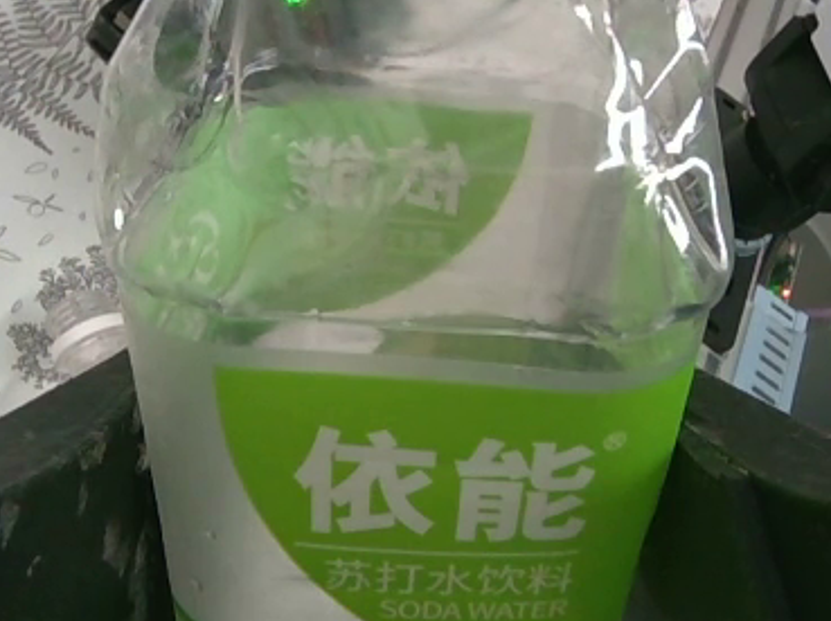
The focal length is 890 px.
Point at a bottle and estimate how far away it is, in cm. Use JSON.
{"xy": [413, 185], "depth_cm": 6.8}
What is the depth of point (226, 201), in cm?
7.1
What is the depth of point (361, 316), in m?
0.069
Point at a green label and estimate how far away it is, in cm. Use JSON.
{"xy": [474, 518], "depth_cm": 7.7}
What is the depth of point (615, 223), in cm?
7.1
